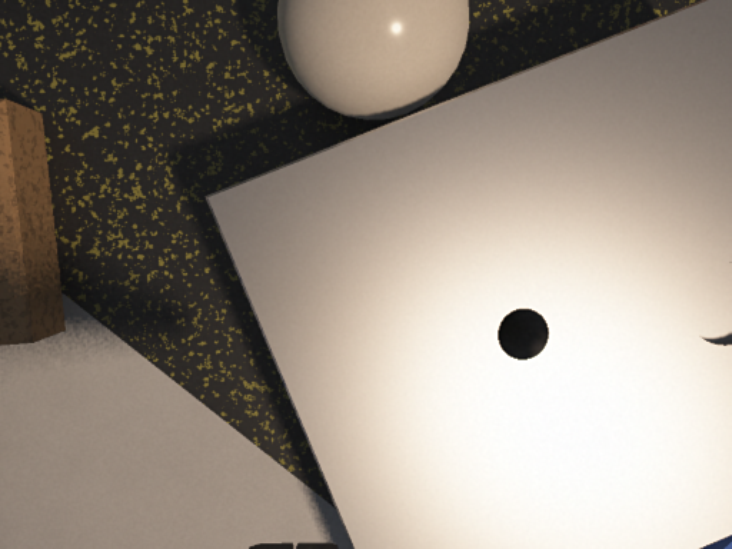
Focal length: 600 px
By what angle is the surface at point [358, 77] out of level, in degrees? 50
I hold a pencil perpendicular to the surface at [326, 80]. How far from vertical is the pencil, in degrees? 63
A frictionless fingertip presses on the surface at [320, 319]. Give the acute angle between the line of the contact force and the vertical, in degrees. 0
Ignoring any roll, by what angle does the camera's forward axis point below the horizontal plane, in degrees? 84
